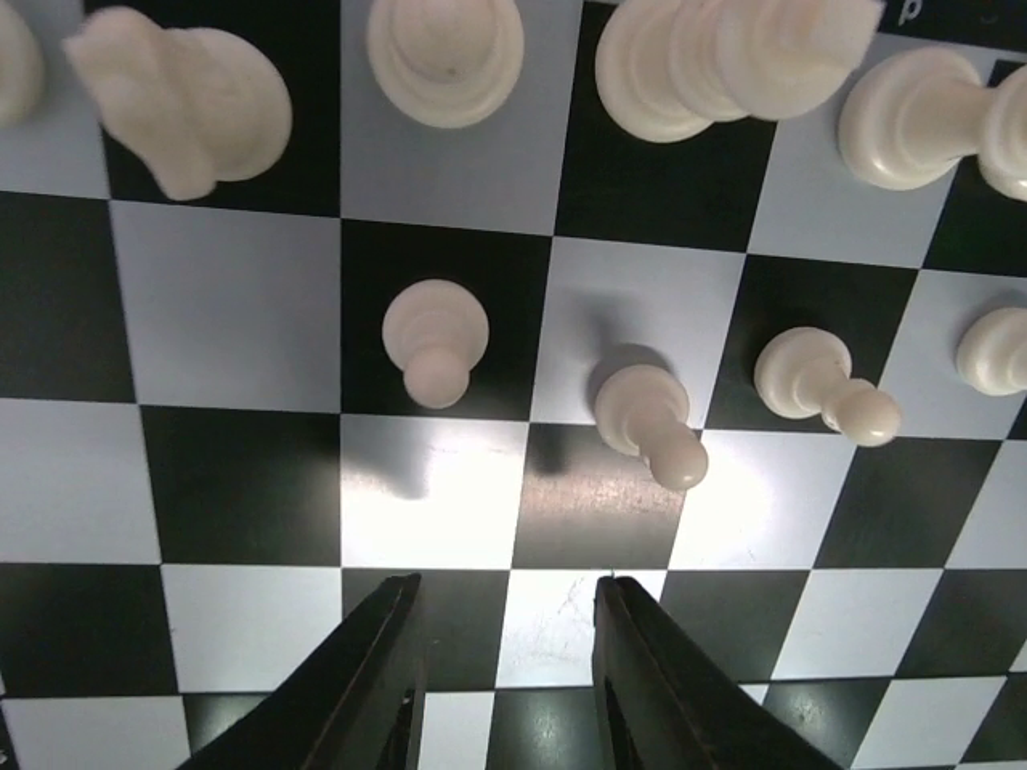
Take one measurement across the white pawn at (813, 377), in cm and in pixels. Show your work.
Physical size ≈ 2.3 cm
Edges: (759, 357), (899, 409)
Apparent size = √((899 - 759)² + (409 - 357)²) = 149 px
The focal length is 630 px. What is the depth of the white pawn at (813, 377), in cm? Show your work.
Distance = focal length · physical size / apparent size = 630 · 2.3 / 149 = 9.7 cm
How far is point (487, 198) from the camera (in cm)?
9.2
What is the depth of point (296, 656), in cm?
12.3
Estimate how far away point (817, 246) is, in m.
0.101
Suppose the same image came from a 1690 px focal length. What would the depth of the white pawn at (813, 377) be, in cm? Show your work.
Distance = focal length · physical size / apparent size = 1690 · 2.3 / 149 = 26.1 cm
